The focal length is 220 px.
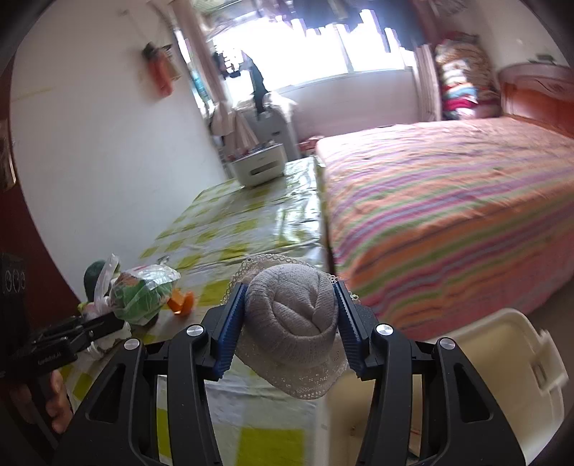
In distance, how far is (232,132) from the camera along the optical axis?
1632 millimetres

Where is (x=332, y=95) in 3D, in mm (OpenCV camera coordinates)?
(518, -1637, 2196)

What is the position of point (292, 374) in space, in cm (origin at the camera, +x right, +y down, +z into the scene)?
(0.2, 6.2, 8.5)

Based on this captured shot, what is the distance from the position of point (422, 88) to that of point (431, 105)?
24.1 centimetres

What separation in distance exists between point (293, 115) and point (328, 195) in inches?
86.16

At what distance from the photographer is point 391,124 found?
226.9 cm

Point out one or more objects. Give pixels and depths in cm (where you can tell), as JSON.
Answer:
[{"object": "rolled cloth", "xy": [292, 323], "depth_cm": 8.9}, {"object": "bin", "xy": [495, 376]}]

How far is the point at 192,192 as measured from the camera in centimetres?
123.3

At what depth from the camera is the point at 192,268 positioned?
15.86 inches

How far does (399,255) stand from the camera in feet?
0.917

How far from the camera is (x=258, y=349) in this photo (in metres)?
0.088

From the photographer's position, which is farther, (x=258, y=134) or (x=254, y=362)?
(x=258, y=134)

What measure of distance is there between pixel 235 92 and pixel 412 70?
7.075 feet

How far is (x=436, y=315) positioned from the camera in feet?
0.949

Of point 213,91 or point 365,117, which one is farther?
point 365,117

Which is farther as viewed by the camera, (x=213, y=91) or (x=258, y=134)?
(x=258, y=134)

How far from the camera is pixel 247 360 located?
0.092 meters

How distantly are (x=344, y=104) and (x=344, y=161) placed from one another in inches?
79.57
